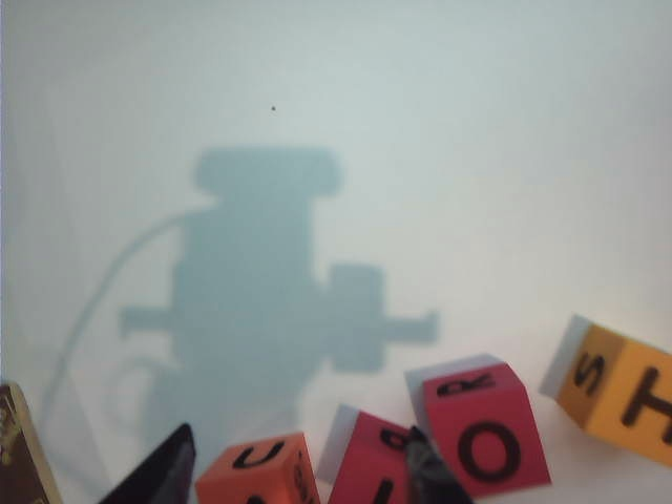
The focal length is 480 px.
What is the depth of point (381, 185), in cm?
28.4
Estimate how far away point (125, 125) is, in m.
0.315
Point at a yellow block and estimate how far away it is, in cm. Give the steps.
Location: (618, 390)
Edge pixels: (610, 441), (649, 346)
Apparent span = √((649 - 610)² + (441 - 346)²) = 103 px
Physical span ≈ 4.7 cm
Distance from the camera = focal length × physical span / apparent span = 480 × 4.7 / 103 = 21.9 cm
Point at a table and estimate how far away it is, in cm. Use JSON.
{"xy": [421, 127], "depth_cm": 27.8}
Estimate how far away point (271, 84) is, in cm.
29.4
